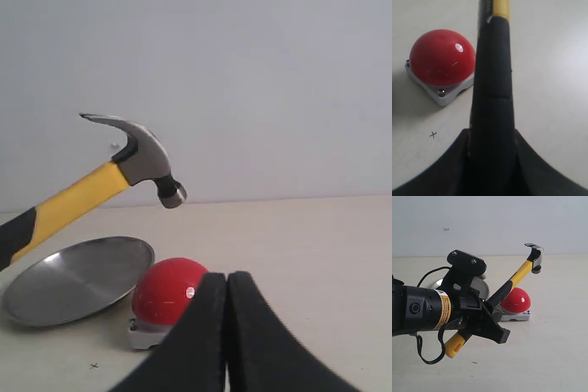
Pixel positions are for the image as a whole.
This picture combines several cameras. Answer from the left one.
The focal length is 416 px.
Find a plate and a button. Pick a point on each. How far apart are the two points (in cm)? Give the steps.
Plate: pixel (78, 279), depth ≈ 60.6 cm
Button: pixel (167, 291), depth ≈ 42.2 cm
Difference across the image ≈ 15.5 cm
Depth difference = 60.6 − 42.2 = 18.4 cm
Straight-line distance = √(difference across the image² + depth difference²) = √(15.5² + 18.4²) = 24.1 cm
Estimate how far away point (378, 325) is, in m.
0.415
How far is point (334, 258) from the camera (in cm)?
53.8
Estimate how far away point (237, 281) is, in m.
0.108
